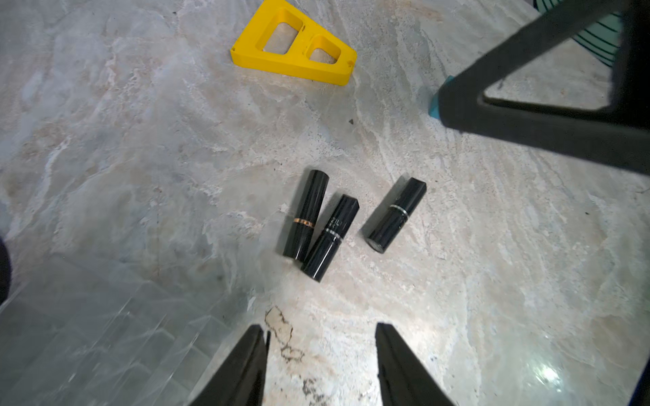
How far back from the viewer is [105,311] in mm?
181

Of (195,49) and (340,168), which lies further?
(195,49)

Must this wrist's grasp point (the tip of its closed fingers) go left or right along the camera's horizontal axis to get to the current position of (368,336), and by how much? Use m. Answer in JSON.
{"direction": "right", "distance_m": 0.041}

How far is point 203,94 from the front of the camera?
244 mm

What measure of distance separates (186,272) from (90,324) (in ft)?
0.246

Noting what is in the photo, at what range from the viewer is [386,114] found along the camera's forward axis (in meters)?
0.261

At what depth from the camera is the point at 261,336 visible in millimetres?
88

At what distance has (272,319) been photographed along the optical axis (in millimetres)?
192

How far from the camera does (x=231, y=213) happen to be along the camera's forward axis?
21.2 centimetres

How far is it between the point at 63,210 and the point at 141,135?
8.7 cm

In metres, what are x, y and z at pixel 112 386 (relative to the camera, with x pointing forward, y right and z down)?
(0.168, -0.155, 0.125)

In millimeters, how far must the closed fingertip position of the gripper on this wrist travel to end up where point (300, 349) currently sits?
111

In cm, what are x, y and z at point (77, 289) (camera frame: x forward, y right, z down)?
(18.3, -19.7, 6.2)

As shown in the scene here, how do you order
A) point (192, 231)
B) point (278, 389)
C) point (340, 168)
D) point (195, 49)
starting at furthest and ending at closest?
point (195, 49) → point (340, 168) → point (192, 231) → point (278, 389)

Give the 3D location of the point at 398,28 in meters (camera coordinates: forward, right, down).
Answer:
(0.301, 0.103, -0.220)

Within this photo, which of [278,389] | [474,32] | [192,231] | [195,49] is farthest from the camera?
[474,32]

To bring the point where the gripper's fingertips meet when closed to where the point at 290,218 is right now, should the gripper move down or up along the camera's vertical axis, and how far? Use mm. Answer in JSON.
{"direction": "up", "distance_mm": 40}

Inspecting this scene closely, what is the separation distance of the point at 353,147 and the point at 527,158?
0.207 metres

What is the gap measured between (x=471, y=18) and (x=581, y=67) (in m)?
0.164

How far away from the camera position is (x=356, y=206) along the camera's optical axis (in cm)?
20.8

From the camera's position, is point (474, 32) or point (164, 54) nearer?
point (164, 54)

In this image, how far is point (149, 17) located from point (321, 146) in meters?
0.248

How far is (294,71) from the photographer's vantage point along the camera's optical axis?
25.5 cm

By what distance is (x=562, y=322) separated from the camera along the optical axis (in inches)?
8.50

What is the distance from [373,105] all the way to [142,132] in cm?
24.4

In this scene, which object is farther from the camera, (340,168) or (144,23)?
(144,23)

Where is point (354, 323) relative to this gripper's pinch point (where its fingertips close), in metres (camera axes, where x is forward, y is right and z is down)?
(0.102, 0.029, 0.044)
